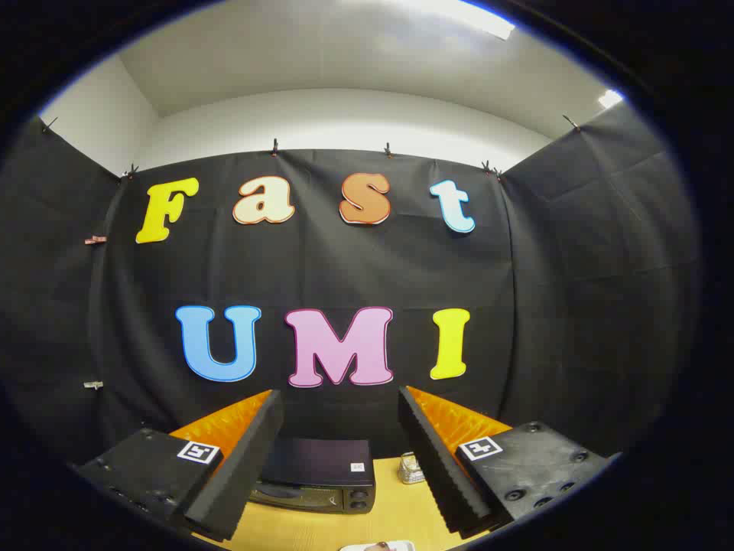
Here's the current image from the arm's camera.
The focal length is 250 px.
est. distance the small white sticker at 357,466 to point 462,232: 107 cm
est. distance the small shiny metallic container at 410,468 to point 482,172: 161 cm
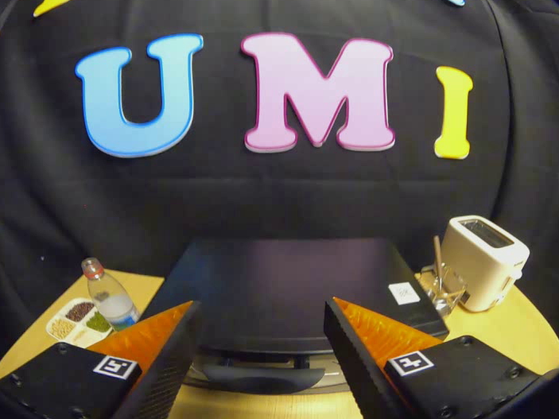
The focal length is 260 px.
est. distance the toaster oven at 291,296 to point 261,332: 7 cm
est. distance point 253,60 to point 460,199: 74 cm
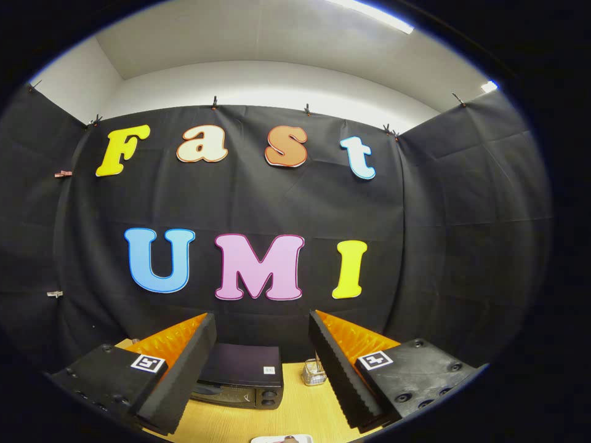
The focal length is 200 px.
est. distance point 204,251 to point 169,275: 19 cm
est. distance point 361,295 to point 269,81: 164 cm
